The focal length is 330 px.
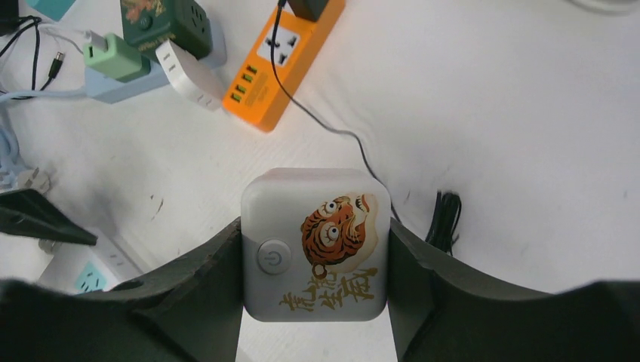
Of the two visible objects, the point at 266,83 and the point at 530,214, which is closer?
the point at 530,214

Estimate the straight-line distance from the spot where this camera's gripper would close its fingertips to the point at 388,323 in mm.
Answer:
179

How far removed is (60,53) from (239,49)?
26.9 cm

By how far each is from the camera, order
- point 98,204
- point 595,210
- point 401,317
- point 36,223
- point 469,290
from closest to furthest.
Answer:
1. point 469,290
2. point 401,317
3. point 595,210
4. point 36,223
5. point 98,204

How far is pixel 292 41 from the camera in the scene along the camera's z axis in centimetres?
30.5

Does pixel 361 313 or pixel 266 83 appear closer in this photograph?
pixel 361 313

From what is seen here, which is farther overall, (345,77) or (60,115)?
(60,115)

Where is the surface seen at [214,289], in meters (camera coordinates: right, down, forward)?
(-0.031, 0.031, 0.094)

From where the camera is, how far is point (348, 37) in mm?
320

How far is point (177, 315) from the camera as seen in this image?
7.1 centimetres

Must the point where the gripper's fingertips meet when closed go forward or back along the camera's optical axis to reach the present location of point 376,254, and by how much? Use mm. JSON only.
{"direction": "back", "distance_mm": 29}

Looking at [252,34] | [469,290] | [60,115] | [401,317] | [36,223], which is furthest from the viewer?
[60,115]

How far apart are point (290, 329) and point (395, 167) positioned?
179 millimetres

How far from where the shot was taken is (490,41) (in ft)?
0.932

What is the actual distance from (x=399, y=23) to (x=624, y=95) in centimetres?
19.1

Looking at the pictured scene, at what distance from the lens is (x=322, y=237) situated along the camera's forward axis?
12.0 cm

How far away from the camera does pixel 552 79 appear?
0.268 m

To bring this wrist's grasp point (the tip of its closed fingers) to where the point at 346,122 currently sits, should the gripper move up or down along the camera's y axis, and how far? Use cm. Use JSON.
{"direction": "up", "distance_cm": 7.6}

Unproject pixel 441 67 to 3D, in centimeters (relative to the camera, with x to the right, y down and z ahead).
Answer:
(11.0, -10.5, 29.3)

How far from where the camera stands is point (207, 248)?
0.339ft

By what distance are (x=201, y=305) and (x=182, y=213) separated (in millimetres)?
291

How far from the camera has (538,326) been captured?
0.155ft

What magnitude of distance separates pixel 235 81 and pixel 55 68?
0.968ft

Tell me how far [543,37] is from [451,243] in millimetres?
192

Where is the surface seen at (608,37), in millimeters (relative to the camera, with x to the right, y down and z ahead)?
(232, -118, 261)

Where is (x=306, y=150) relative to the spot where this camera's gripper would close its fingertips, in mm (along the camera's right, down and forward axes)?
(-12, -51, 170)

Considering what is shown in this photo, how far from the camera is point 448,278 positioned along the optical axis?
0.257ft
